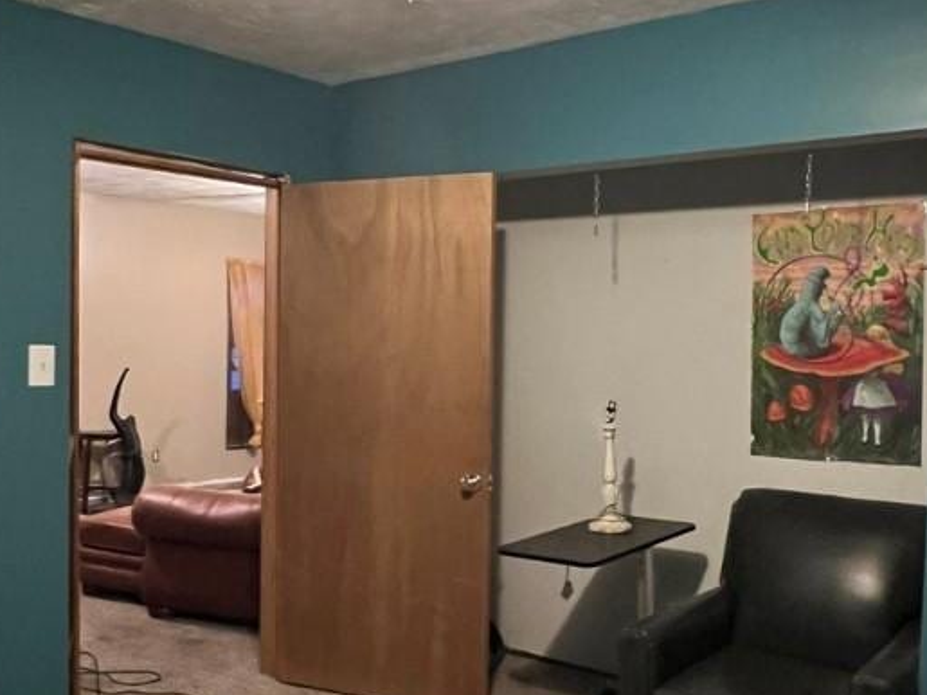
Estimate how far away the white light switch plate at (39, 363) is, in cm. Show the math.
Endpoints: (41, 343), (41, 388)
Physical size ≈ 14.4 cm
Size in pixels = 388 − 343 = 45 px
Focal length ≈ 1060 px
Distance from the camera = focal length × physical size / size in pixels = 1060 × 14.4 / 45 = 339.2 cm
